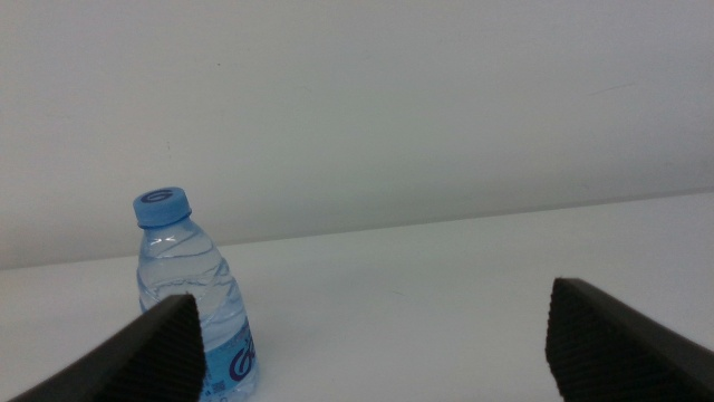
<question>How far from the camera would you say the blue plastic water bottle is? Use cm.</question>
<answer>32.4</answer>
